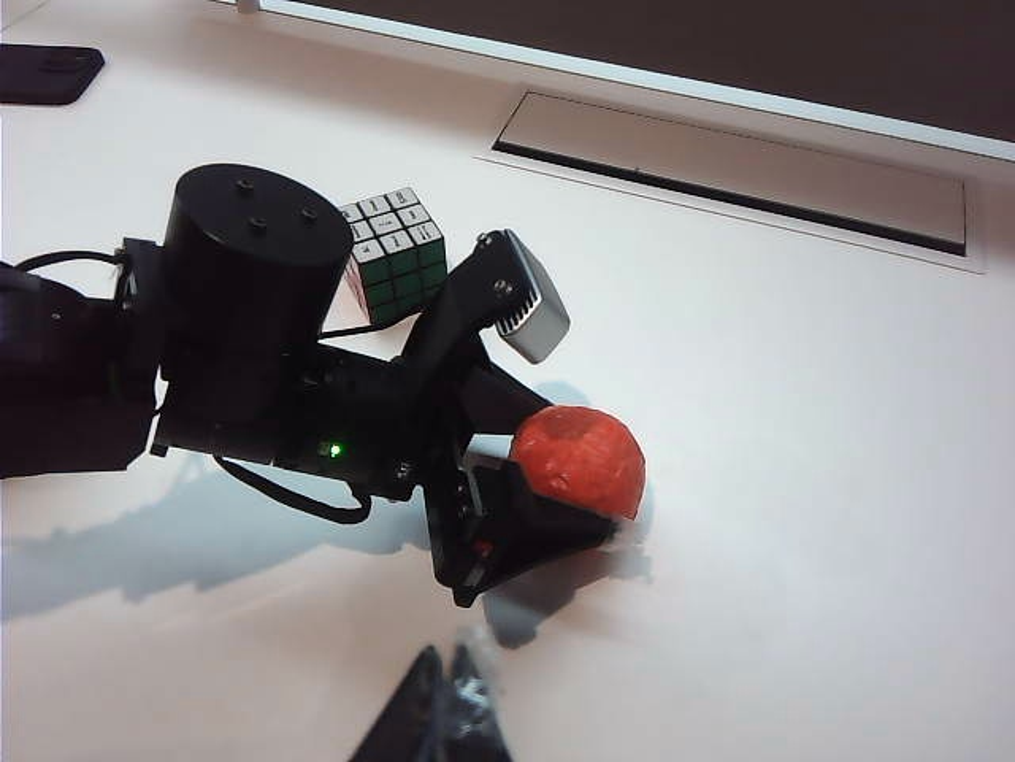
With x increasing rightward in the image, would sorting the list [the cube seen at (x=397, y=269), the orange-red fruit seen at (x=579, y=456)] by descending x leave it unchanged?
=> no
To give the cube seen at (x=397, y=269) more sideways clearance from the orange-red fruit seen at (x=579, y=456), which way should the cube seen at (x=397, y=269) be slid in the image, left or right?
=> left
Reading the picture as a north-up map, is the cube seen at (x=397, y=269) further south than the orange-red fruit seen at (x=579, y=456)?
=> no
